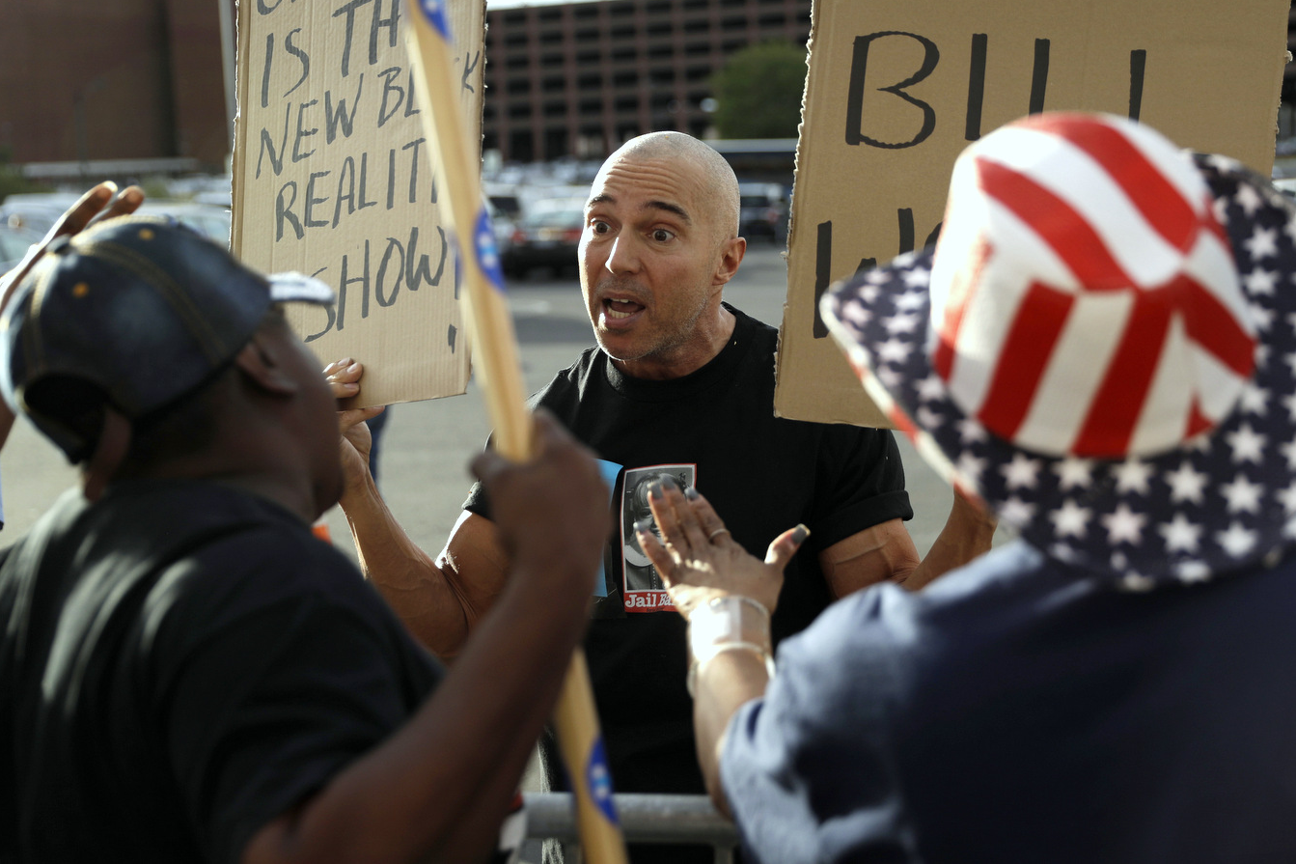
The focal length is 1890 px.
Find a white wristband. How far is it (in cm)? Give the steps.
Pixel: (727, 632)
Endpoints: (688, 651), (768, 614)
Span in the image = sqrt((768 - 688)**2 + (651 - 614)**2) = 88 px
Physical span ~ 7.0 cm
Depth = focal length * physical span / span in the image = 1890 * 7.0 / 88 = 150.3 cm
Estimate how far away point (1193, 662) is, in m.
1.158
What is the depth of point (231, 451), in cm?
125.9
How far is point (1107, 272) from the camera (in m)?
1.135
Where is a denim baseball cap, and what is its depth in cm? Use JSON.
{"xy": [129, 323], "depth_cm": 121.7}
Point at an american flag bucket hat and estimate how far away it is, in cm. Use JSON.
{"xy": [1128, 349], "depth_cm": 113.5}
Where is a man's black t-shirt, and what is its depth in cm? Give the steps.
Pixel: (748, 501)
Endpoints: (614, 784), (771, 330)
Span in the image = sqrt((771 - 614)**2 + (784 - 330)**2) = 480 px
Physical span ~ 54.7 cm
Depth = focal length * physical span / span in the image = 1890 * 54.7 / 480 = 215.4 cm
